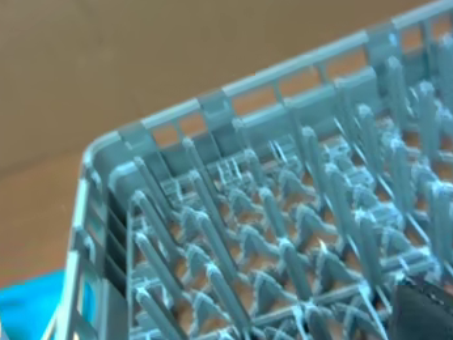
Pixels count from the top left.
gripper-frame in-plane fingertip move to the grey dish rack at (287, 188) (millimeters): 97 right, 149 down
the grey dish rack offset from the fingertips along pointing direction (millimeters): 298
